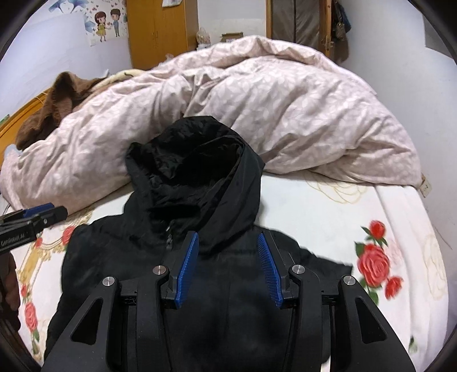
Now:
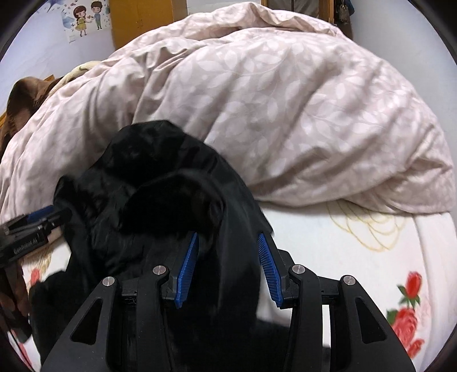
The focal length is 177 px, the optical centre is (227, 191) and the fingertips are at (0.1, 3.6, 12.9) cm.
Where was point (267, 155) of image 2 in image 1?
[263, 138]
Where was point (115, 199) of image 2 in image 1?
[167, 163]
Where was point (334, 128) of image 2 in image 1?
[299, 123]
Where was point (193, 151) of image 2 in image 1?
[225, 132]
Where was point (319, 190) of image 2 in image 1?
[295, 160]
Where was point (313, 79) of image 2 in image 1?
[289, 97]
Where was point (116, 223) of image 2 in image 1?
[168, 176]
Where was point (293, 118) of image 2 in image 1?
[277, 118]
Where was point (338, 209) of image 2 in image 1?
[311, 177]
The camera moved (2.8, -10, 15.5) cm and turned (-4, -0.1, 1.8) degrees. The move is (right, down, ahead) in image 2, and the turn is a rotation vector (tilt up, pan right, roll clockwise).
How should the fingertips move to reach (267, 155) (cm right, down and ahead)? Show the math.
In image 1: (263, 138)
Lens distortion: too large to triangulate
Depth ≈ 19.6 cm
Right of the camera ≈ 4.7 cm
Down from the camera ≈ -4.1 cm
Offset = (right, down, depth) - fingertips = (4.7, -4.1, 19.6) - (0.1, 3.6, 12.9) = (4.6, -7.7, 6.7) cm
Between the fingers? no
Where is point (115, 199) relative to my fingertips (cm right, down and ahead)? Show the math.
In image 1: (167, 163)
Lens distortion: too large to triangulate
Depth ≈ 20.3 cm
Right of the camera ≈ -15.0 cm
Down from the camera ≈ 1.0 cm
Offset = (right, down, depth) - fingertips = (-15.0, 1.0, 20.3) - (0.1, 3.6, 12.9) = (-15.1, -2.6, 7.4) cm
Between the fingers? no
